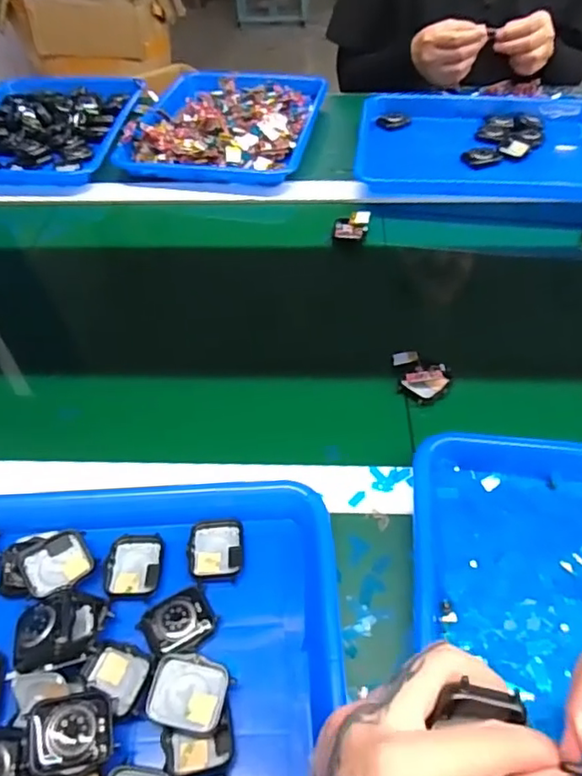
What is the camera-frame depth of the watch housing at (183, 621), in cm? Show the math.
Edge pixels: (146, 641), (211, 607)
Real size parallel to the image plane: about 4.7 cm
Size in the image = sqrt((211 - 146)^2 + (641 - 607)^2) = 73 px
Focal length: about 580 px
Distance from the camera = focal length * real size / size in the image = 580 * 4.7 / 73 = 37.3 cm
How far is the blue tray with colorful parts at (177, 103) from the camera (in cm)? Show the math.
Edge pixels: (118, 144), (305, 152)
Real size parallel to the image plane: about 26.4 cm
Size in the image = sqrt((305 - 118)^2 + (152 - 144)^2) = 187 px
Distance from the camera = focal length * real size / size in the image = 580 * 26.4 / 187 = 81.9 cm
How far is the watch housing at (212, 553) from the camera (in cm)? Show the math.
Edge pixels: (215, 521), (215, 578)
Real size parallel to the image plane: about 4.1 cm
Size in the image = 578 - 521 = 57 px
Distance from the camera = focal length * real size / size in the image = 580 * 4.1 / 57 = 41.7 cm
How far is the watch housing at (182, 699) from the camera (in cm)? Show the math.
Edge pixels: (198, 655), (176, 730)
Real size parallel to the image plane: about 4.5 cm
Size in the image = sqrt((198 - 176)^2 + (730 - 655)^2) = 78 px
Distance from the camera = focal length * real size / size in the image = 580 * 4.5 / 78 = 33.5 cm
